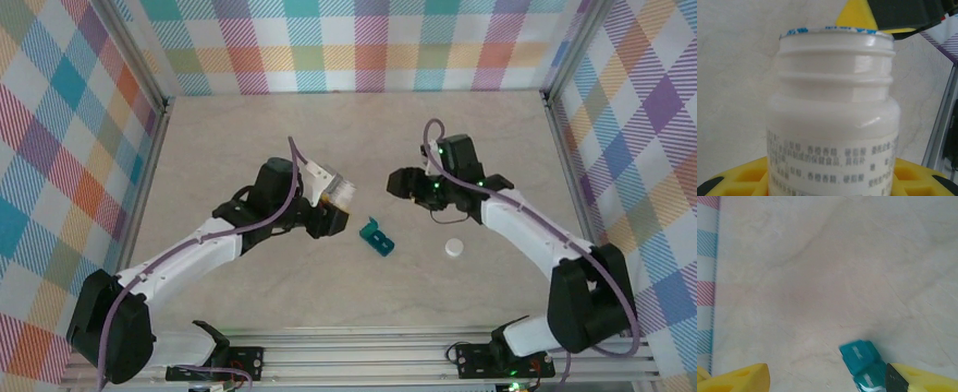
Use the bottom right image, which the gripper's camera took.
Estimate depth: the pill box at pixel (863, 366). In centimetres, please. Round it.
20 cm
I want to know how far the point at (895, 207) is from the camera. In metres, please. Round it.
0.23 m
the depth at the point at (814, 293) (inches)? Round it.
12 in
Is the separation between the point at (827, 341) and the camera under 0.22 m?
No
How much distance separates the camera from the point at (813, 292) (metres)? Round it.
0.31 m
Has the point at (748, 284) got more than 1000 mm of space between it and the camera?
No
